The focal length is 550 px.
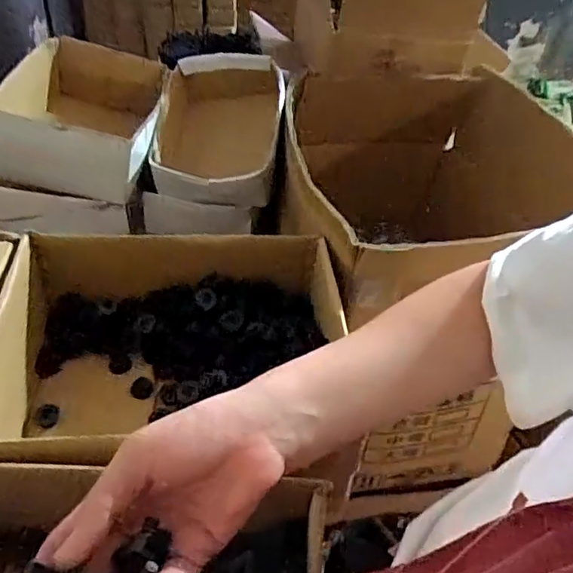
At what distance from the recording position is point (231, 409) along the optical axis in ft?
1.04

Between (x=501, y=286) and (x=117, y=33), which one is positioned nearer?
(x=501, y=286)

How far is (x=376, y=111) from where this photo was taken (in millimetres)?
930

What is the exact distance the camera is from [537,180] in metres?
1.11

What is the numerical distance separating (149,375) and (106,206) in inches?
9.69

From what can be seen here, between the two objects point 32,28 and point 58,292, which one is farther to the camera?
point 32,28

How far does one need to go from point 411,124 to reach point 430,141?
0.211ft

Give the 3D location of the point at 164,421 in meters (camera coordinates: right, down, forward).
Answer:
(-0.067, 0.074, 0.303)

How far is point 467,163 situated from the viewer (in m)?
1.06

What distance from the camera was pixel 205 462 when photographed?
30.0 centimetres

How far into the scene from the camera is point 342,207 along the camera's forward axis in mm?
1144

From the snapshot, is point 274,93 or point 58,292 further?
point 274,93

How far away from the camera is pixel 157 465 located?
29.3cm

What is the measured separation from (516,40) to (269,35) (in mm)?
1861

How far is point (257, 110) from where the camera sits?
2.862 ft

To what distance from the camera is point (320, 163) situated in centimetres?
105.1

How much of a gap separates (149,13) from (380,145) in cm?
155.7

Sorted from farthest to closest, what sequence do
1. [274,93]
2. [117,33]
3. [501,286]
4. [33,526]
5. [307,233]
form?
[117,33] → [274,93] → [307,233] → [33,526] → [501,286]

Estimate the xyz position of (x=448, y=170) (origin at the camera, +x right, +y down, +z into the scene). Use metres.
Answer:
(0.316, -0.225, 1.074)

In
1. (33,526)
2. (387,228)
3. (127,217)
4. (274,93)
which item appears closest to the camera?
(33,526)

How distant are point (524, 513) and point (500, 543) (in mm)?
14

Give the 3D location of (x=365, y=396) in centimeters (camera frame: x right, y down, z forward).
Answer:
(4.8, 6.7, 33.6)

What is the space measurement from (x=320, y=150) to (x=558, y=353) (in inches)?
30.01
